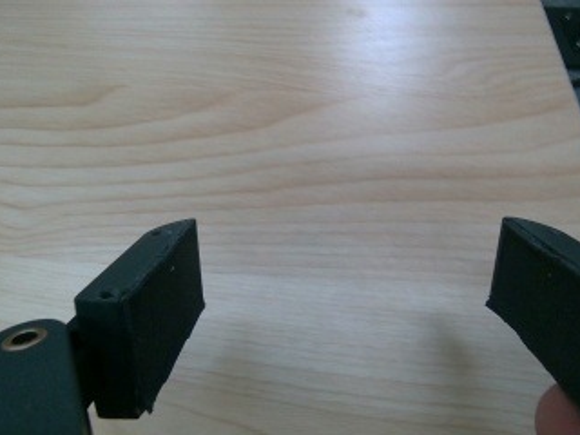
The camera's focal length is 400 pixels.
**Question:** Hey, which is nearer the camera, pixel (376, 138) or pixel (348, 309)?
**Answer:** pixel (348, 309)

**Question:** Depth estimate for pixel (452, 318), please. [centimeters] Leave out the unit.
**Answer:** 11.6

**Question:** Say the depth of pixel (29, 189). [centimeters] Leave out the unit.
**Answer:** 15.4

